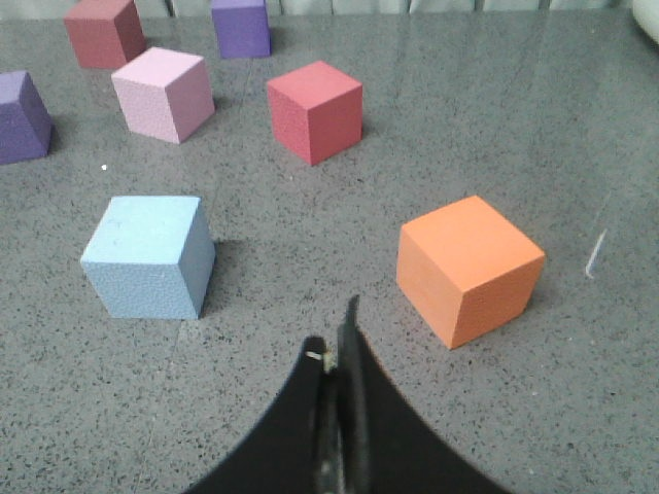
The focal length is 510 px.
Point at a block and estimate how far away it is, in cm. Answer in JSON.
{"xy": [470, 268], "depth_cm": 28.7}
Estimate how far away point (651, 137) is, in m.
0.472
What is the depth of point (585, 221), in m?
0.397
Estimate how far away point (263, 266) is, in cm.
37.4
